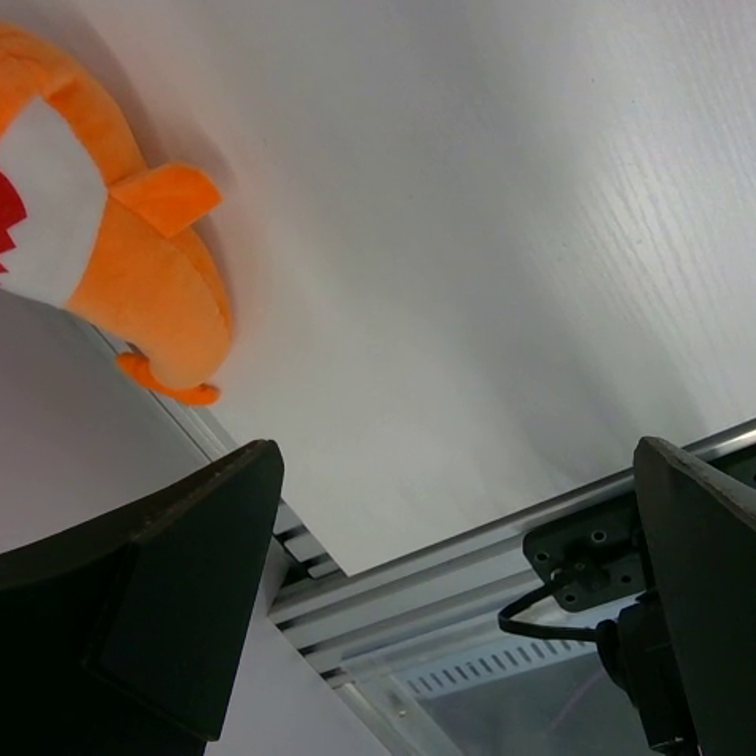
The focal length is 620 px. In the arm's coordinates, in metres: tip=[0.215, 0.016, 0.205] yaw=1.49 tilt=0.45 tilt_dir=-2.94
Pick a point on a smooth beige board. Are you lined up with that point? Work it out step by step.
Smooth beige board: pixel (526, 232)
Where the gripper would land: (509, 256)
Gap right in the picture ~ 0.008 m
Gap up in the picture ~ 0.013 m
Picture right, in the arm's axes = (cos(yaw), sin(yaw)) = (cos(1.49), sin(1.49)) = (0.081, 0.997)
Picture up, in the arm's axes = (-sin(yaw), cos(yaw)) = (-0.997, 0.081)
Move = gap right * picture right + gap up * picture up = 0.008 * (0.081, 0.997) + 0.013 * (-0.997, 0.081) = (-0.012, 0.009) m
Goal = tip + move = (0.215, 0.016) + (-0.012, 0.009) = (0.203, 0.025) m
Distance to move = sqrt((-0.012)**2 + 0.009**2) = 0.015 m
Lined up (within 0.02 m)? 0.015 < 0.02, so yes
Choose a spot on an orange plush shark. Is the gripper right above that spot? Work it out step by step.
Orange plush shark: pixel (53, 208)
Where the gripper would land: (509, 256)
Gap right in the picture ~ -0.183 m
Gap up in the picture ~ 0.037 m
Picture right, in the arm's axes = (cos(yaw), sin(yaw)) = (cos(1.49), sin(1.49)) = (0.081, 0.997)
Picture up, in the arm's axes = (-sin(yaw), cos(yaw)) = (-0.997, 0.081)
Move = gap right * picture right + gap up * picture up = -0.183 * (0.081, 0.997) + 0.037 * (-0.997, 0.081) = (-0.052, -0.179) m
Goal = tip + move = (0.215, 0.016) + (-0.052, -0.179) = (0.163, -0.163) m
Distance to move = sqrt((-0.052)**2 + (-0.179)**2) = 0.186 m
Lined up (within 0.02 m)? 0.186 >= 0.02, so no
